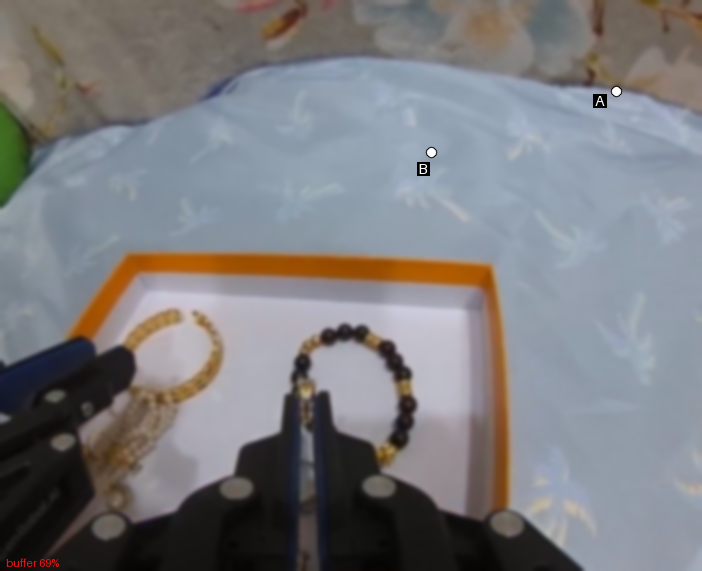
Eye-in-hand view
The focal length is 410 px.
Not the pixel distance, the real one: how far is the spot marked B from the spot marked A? around 237 mm
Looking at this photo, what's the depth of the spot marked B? around 282 mm
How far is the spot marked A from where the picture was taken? around 315 mm
